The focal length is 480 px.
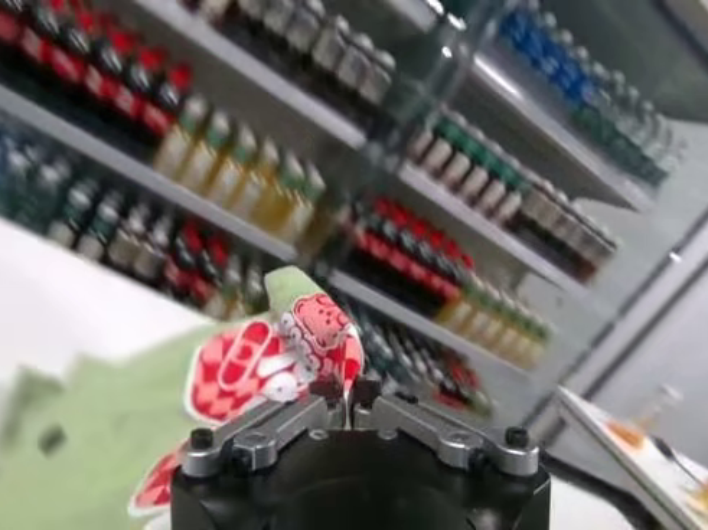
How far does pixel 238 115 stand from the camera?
1434 mm

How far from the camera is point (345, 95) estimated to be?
126.5cm

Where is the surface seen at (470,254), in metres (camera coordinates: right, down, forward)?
(0.450, -0.041, 1.897)

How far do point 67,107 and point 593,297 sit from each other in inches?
66.44

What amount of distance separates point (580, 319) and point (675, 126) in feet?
2.560

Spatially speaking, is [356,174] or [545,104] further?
[545,104]

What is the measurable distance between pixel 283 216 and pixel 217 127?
0.289 meters

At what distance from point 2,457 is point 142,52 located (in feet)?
3.457

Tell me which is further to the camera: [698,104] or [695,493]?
[698,104]

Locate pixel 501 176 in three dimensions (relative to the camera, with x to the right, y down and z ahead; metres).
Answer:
(0.436, -0.264, 1.467)

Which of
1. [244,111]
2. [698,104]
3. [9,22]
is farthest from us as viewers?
[698,104]

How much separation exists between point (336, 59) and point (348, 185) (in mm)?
315

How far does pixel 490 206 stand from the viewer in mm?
1499

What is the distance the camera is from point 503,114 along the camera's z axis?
157.5 cm

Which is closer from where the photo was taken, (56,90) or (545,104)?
(56,90)

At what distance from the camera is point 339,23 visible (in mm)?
1183

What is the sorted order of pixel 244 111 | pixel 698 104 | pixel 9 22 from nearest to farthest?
1. pixel 9 22
2. pixel 244 111
3. pixel 698 104

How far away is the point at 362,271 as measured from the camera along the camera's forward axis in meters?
1.436

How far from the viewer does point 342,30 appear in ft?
3.897

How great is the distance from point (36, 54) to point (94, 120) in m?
0.172

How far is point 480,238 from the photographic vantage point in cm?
187.1

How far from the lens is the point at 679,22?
141.0cm

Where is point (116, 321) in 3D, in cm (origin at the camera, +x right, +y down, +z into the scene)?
(-23.1, 5.5, 44.2)
